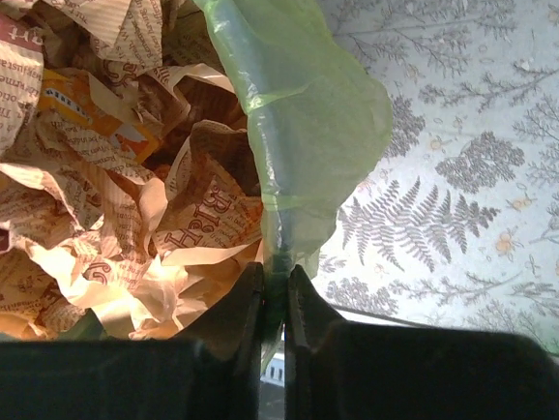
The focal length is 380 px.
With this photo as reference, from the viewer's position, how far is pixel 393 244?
1.335 ft

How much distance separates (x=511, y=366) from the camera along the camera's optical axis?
1.28 inches

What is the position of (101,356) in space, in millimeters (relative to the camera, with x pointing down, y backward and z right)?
(13, -33, -16)

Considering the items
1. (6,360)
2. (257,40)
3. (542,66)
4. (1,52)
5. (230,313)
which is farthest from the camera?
(542,66)

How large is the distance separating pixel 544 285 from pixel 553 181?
10.5 centimetres

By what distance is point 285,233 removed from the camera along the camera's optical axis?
0.124m

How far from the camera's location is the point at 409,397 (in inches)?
1.19

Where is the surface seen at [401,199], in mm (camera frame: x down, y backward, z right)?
(-10, -394, 127)

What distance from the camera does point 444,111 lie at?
1.195 feet

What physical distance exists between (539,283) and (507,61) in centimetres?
21.6

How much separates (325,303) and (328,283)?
0.349 meters

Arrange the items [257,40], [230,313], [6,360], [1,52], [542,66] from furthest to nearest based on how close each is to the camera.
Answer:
1. [542,66]
2. [1,52]
3. [257,40]
4. [230,313]
5. [6,360]

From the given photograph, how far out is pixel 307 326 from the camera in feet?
0.270

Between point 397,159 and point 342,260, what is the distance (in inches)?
4.96

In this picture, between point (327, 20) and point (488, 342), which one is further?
point (327, 20)

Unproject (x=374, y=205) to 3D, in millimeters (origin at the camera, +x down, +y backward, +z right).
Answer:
(-4, -403, 101)

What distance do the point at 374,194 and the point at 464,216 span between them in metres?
0.091

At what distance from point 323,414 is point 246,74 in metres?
0.103

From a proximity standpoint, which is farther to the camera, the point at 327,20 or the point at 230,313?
the point at 327,20

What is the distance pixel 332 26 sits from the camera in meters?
0.373

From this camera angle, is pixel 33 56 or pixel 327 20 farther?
pixel 327 20

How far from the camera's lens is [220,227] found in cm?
17.5

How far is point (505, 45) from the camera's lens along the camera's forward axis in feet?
1.114
